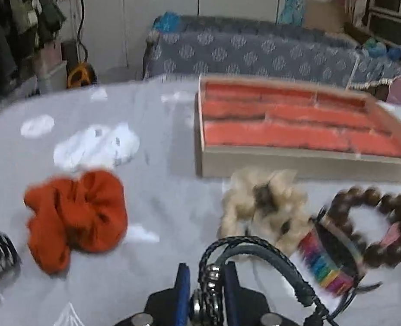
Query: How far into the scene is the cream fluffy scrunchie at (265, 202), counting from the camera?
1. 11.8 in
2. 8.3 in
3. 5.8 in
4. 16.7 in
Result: 2. 8.3 in
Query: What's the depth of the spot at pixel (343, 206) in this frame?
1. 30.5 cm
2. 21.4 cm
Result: 2. 21.4 cm
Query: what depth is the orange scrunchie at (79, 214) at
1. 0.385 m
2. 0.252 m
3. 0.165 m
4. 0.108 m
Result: 3. 0.165 m
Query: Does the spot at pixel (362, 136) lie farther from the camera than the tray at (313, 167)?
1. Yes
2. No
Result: 1. Yes
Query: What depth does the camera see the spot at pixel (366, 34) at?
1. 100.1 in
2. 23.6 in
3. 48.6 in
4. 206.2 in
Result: 1. 100.1 in
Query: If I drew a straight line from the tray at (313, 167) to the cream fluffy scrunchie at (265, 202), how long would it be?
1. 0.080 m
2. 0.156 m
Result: 1. 0.080 m
